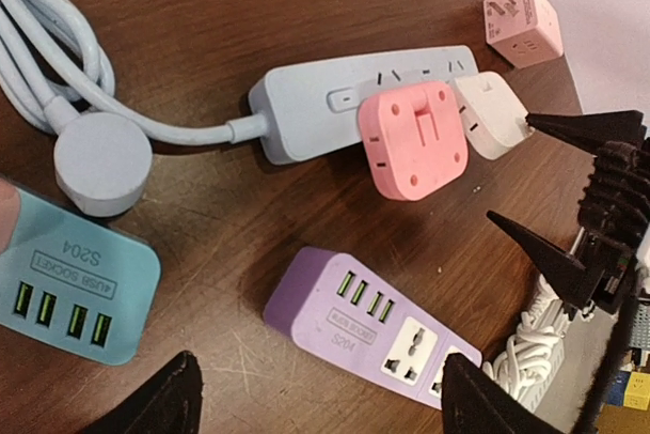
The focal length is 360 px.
I want to know how far the white plug @ x=492, y=112 is from the camera. Measure in mm. Reply in plain English.
Answer: Maybe 201 mm.
I want to know how far the pink adapter @ x=411, y=124 is from the camera. Measure in mm. Reply in plain English.
Answer: Maybe 173 mm.
I want to know how far the light blue power strip is from the camera. Measure in mm. Reply in plain English.
Answer: Maybe 103 mm.
How do I reposition the tool tip sideways and up or down so it's aimed at the white plug @ x=492, y=112 (mm)? Reply in plain English.
Answer: Correction is 105 mm to the right and 46 mm up.
